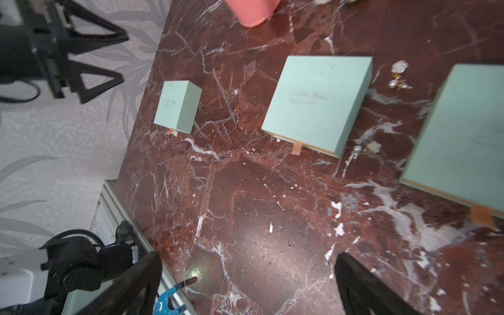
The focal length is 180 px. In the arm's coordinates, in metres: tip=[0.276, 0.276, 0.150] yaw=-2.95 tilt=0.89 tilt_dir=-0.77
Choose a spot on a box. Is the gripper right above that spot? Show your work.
Box: at (323, 85)
Spot straight below the gripper: (316, 229)
Offset right in the picture ≈ 0.029 m
Offset up in the picture ≈ 0.143 m
Picture right, in the arm's axes = (cos(yaw), sin(yaw)) = (cos(-2.95), sin(-2.95)) = (-0.982, -0.190)
Picture up, in the arm's axes = (-sin(yaw), cos(yaw)) = (0.190, -0.982)
Move = offset right · picture right + offset up · picture up = 0.029 · (-0.982, -0.190) + 0.143 · (0.190, -0.982) = (-0.001, -0.146) m
Goal = tip + move = (0.276, 0.276) + (-0.001, -0.146) = (0.275, 0.130) m
Length of the move = √((-0.001)² + (-0.146)²) = 0.146 m
Lined up (within 0.02 m)? 0.146 ≥ 0.02, so no
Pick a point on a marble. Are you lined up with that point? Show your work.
Marble: at (249, 215)
Spot straight below the gripper: (316, 229)
Offset right in the picture ≈ -0.094 m
Offset up in the picture ≈ 0.010 m
Picture right, in the arm's axes = (cos(yaw), sin(yaw)) = (cos(-2.95), sin(-2.95)) = (-0.982, -0.190)
Picture up, in the arm's axes = (-sin(yaw), cos(yaw)) = (0.190, -0.982)
Move = offset right · picture right + offset up · picture up = -0.094 · (-0.982, -0.190) + 0.010 · (0.190, -0.982) = (0.094, 0.008) m
Goal = tip + move = (0.276, 0.276) + (0.094, 0.008) = (0.370, 0.284) m
Length of the move = √(0.094² + 0.008²) = 0.094 m
Lined up (within 0.02 m)? 0.094 ≥ 0.02, so no
